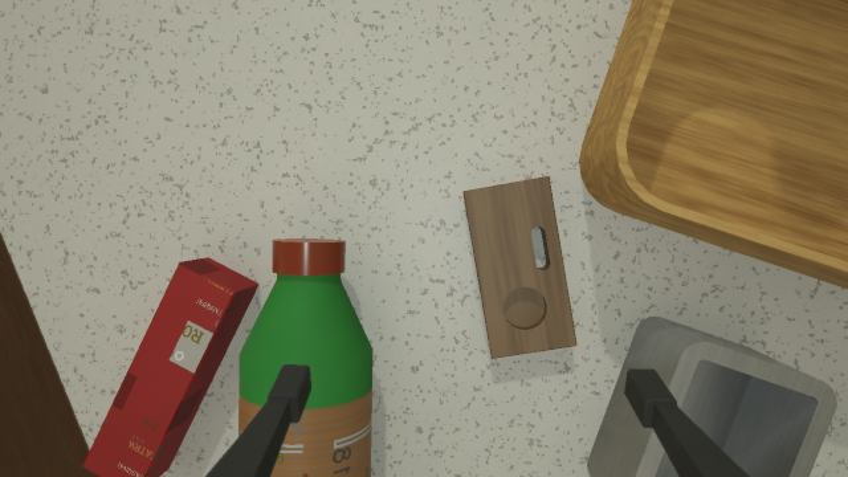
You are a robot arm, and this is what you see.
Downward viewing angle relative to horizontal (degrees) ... 85 deg
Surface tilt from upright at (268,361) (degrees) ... 60 deg
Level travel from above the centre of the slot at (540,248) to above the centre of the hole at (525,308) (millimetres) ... 27 millimeters
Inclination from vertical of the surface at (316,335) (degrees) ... 56 deg
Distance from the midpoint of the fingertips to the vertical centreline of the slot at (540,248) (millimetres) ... 48 millimeters
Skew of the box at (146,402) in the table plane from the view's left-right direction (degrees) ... 63 deg
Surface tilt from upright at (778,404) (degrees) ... 0 deg
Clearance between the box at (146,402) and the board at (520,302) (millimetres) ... 102 millimeters
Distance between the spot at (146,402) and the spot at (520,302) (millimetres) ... 168 millimeters
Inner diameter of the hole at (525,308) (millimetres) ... 19 millimeters
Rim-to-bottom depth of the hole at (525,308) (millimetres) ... 6 millimeters
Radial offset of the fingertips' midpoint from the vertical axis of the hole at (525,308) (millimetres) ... 27 millimeters
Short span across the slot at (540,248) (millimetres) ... 6 millimeters
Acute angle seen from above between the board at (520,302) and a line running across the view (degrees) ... 80 deg
